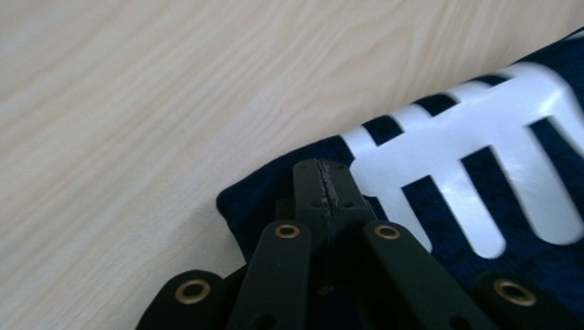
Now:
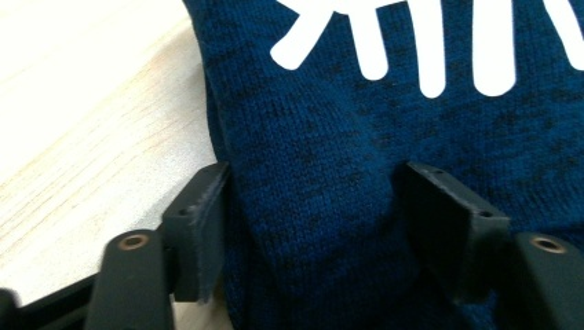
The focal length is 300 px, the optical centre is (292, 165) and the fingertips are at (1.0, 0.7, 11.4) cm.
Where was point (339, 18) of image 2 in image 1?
[335, 142]
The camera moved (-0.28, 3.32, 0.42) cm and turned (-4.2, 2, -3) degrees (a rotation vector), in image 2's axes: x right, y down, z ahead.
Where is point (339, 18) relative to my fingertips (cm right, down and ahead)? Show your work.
Same point in image 1: (335, 142)
Lens distortion: small
Corrected for the turn = (335, 142) rotated by (4.2, -2, 3) degrees = (326, 122)
Parallax in y = 122 - 18 = 104 px
Pixels from centre = 122 - 165 = -43 px
Depth = (focal length × move down - pixels from centre × move ahead) / parallax = (300 × 3.32 - (-43) × 0.42) / 104 = (996 - (-18.06)) / 104 = 1014.06 / 104 = 9.8 cm
Right of the camera = (x - centre x) × depth / focal length = (339 - 292) × 9.8 / 300 = 1.5 cm
Down from the camera = (y - centre y) × depth / focal length = (18 - 165) × 9.8 / 300 = -4.8 cm
Offset = (right, down, depth) - fingertips = (1.5, -4.8, 9.8) - (1.0, 0.7, 11.4) = (0.5, -5.5, -1.6) cm
Would the fingertips close on that exact spot? no
